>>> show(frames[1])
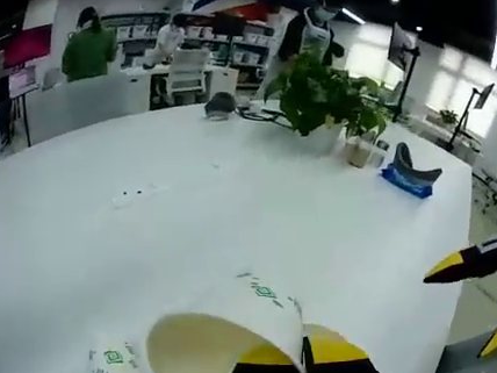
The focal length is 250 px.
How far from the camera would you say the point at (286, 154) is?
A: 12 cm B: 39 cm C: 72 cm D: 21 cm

C

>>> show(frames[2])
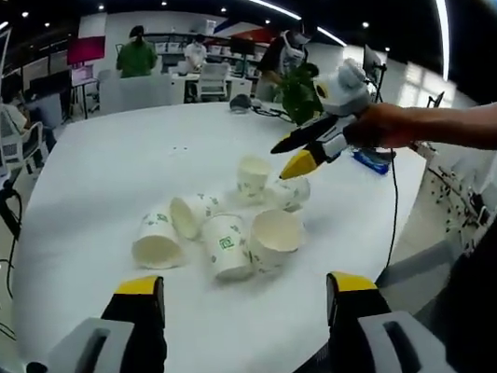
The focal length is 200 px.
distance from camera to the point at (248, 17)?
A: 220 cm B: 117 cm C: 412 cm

C

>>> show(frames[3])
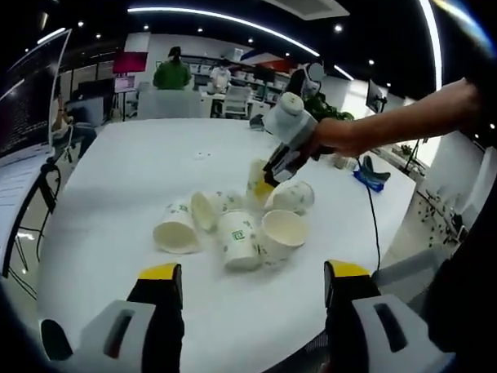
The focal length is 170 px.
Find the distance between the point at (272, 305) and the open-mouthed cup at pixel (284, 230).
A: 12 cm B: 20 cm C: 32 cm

A

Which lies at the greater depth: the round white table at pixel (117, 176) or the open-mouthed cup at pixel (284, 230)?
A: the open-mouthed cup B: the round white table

B

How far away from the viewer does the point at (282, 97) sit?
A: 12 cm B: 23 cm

B

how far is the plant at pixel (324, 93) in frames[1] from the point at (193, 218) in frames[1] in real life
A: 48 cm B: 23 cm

A

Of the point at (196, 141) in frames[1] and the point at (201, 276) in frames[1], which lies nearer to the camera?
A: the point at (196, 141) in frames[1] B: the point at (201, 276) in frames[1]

B

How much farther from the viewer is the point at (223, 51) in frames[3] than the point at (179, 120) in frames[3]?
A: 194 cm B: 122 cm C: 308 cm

C

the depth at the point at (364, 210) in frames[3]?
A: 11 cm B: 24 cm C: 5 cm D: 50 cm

D

